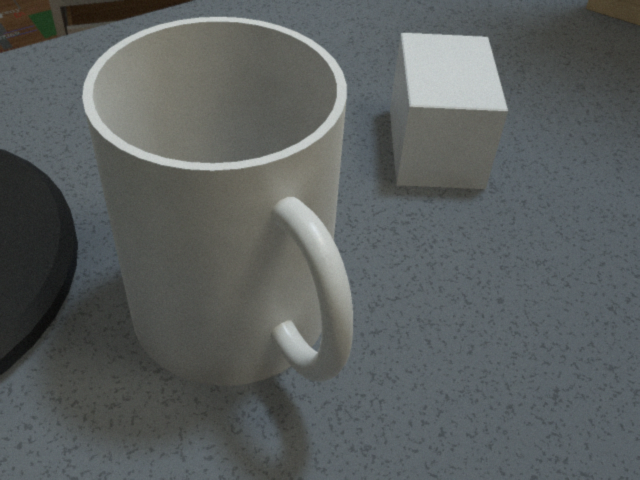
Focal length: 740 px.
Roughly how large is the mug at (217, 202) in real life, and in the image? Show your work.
Real span ≈ 13.7 cm
Edge pixels: (211, 17), (223, 384)
Apparent span = √((223 - 211)² + (384 - 17)²) = 367 px
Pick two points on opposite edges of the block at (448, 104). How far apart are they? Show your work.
Real span ≈ 7.9 cm
Edge pixels: (445, 187), (452, 35)
Apparent span = √((452 - 445)² + (187 - 35)²) = 152 px
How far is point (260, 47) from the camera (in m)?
0.27
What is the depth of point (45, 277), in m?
0.30
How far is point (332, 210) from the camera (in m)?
0.26
